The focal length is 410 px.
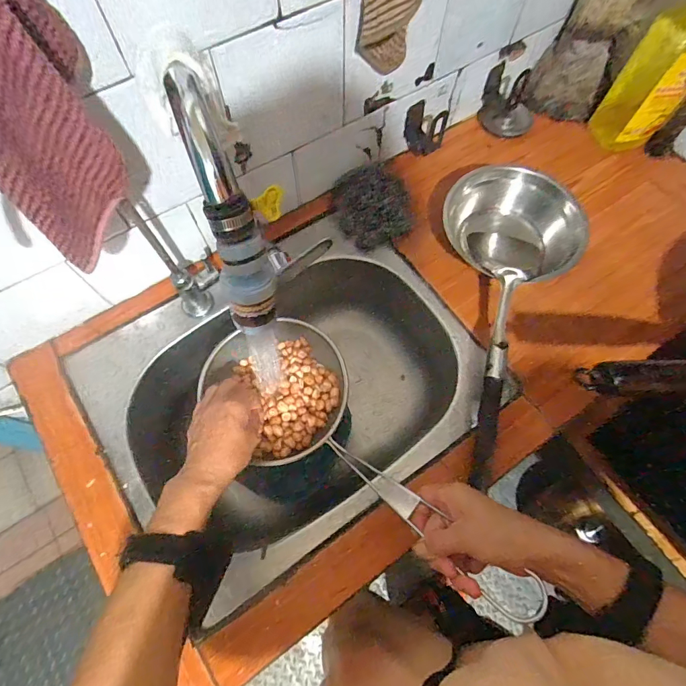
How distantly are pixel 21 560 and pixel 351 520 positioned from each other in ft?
3.874

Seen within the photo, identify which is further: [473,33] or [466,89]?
[466,89]

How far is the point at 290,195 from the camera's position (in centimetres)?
59.4

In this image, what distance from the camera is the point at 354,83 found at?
0.506m

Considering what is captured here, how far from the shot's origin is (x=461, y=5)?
508 mm

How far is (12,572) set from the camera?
1.111 m

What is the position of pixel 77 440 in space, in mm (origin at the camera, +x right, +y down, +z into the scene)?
(-318, 116, 488)

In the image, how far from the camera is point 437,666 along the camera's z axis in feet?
1.204

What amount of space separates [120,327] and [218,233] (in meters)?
0.346

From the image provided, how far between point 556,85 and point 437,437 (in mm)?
618

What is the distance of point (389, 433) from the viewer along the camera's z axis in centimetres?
67.5

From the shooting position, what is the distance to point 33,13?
0.266 metres

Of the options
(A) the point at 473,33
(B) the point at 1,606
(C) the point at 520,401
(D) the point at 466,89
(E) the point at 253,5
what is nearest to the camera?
(E) the point at 253,5

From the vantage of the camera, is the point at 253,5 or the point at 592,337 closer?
the point at 253,5

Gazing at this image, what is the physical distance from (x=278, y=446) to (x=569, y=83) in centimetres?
73.1

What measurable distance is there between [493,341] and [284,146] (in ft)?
1.190

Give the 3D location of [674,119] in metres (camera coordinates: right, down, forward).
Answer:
(0.507, -0.343, 0.626)

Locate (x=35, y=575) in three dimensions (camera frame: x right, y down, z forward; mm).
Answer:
(-849, 643, 1131)

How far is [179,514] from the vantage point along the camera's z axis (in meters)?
0.334

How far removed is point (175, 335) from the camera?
1.833ft

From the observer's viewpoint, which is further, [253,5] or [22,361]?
[22,361]

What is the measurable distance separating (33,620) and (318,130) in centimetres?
141.9

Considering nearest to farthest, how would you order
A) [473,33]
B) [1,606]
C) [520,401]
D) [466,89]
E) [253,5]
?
[253,5] → [520,401] → [473,33] → [466,89] → [1,606]
